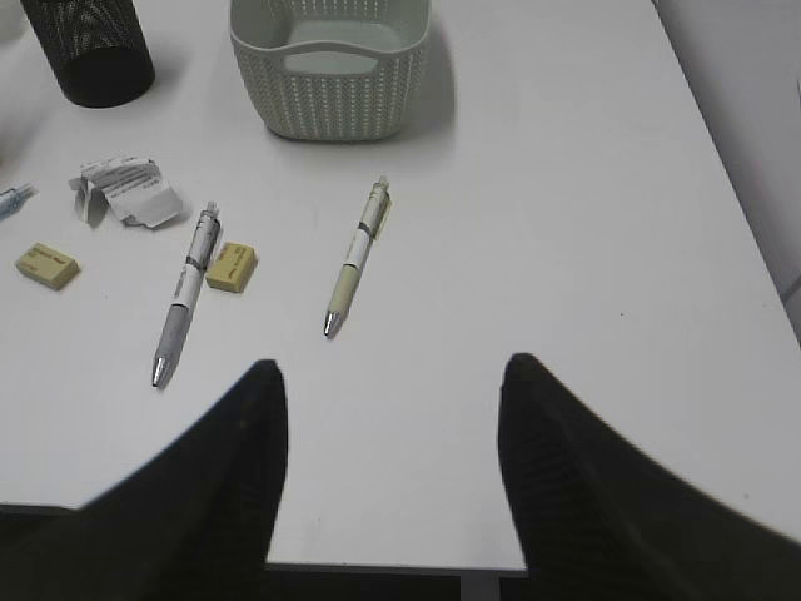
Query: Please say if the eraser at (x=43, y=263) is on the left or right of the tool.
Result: left
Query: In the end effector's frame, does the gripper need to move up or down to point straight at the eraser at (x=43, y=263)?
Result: down
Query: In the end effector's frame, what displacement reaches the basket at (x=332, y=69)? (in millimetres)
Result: left 41 mm, up 24 mm, forward 385 mm
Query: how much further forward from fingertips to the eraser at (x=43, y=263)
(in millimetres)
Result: 275 mm
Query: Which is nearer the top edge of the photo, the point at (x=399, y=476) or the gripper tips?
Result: the gripper tips
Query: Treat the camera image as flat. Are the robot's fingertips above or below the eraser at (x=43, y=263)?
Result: below
